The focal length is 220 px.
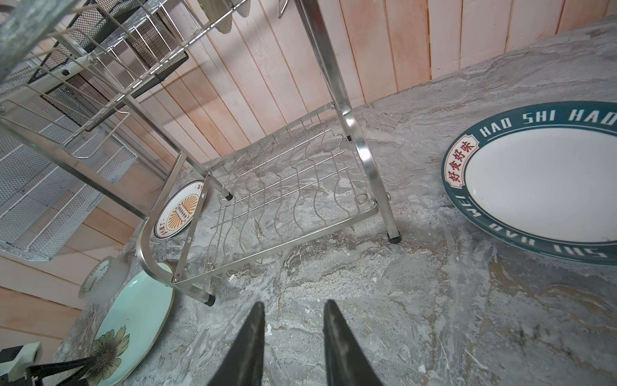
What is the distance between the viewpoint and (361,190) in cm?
35.6

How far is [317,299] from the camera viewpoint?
0.285 metres

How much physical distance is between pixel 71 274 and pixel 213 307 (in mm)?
550

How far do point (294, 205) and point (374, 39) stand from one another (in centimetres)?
35.1

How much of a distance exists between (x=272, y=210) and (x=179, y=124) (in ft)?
1.548

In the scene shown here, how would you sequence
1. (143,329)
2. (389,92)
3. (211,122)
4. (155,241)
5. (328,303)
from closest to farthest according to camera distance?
1. (328,303)
2. (143,329)
3. (389,92)
4. (155,241)
5. (211,122)

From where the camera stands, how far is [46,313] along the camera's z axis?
0.552 m

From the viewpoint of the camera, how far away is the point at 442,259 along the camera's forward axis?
0.803ft

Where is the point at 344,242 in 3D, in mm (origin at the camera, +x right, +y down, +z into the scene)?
(75, 72, 316)

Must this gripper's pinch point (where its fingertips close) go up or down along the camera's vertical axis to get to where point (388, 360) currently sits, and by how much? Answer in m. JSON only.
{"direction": "down", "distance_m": 0.110}

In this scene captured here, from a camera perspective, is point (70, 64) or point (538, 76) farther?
point (538, 76)

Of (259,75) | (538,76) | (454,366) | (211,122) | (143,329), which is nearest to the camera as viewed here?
(454,366)

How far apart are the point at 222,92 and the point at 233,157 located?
164 millimetres

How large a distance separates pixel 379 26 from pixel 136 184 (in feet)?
2.762

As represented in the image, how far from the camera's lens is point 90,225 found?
2.142ft

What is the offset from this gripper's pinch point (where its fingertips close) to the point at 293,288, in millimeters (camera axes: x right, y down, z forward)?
(2, 82, 216)

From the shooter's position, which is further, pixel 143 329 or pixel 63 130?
pixel 63 130

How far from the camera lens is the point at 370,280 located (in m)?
0.268

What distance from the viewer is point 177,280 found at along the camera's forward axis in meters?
0.316

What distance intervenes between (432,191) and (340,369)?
29.6cm

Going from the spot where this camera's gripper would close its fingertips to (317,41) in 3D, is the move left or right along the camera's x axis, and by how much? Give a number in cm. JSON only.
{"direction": "right", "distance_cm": 2.2}

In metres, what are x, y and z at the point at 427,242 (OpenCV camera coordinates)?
(0.165, 0.060, 0.263)

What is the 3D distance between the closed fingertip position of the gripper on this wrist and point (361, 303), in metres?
0.199

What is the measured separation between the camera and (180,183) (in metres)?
0.733

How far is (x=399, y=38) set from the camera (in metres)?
0.424

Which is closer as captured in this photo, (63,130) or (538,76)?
(538,76)

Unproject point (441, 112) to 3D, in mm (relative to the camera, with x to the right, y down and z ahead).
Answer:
(259, -127, 374)
